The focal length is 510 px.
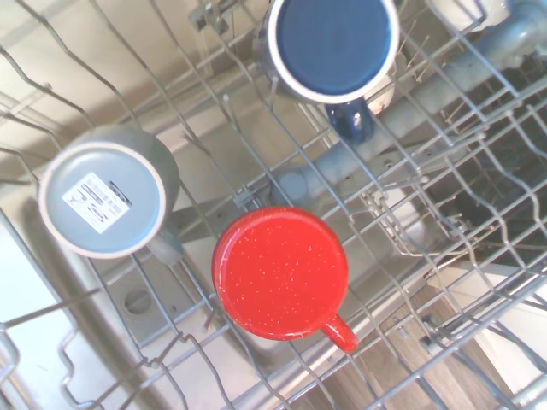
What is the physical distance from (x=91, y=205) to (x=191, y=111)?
41.3cm

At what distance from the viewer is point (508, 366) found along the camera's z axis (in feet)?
3.179

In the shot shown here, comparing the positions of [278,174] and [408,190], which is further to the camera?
[408,190]

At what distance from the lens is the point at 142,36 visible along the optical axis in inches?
25.98

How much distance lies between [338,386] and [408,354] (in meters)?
0.164

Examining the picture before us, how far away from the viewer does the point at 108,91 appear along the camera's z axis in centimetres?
72.0

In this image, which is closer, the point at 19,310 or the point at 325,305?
the point at 325,305

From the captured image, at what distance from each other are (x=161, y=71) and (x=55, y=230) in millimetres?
480

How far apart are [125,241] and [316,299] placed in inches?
5.08

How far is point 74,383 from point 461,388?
808 mm

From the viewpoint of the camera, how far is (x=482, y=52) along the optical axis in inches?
16.61

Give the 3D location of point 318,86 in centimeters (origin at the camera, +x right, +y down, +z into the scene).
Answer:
(2.5, -8.0, 33.6)

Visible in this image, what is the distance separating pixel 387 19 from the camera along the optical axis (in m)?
0.332

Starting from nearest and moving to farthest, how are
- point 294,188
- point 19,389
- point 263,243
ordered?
point 263,243
point 294,188
point 19,389

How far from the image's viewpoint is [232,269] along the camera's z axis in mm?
300

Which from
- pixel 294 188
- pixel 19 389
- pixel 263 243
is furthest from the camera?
pixel 19 389

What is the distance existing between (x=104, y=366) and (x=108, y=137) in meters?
0.383

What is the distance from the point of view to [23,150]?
70.9cm

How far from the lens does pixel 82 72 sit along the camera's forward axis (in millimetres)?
658

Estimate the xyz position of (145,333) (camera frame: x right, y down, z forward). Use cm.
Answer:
(-16.5, 15.3, 62.9)

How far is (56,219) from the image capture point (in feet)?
1.071

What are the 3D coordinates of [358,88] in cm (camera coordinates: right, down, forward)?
(5.1, -7.9, 33.8)

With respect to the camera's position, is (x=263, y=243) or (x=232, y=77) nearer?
(x=263, y=243)
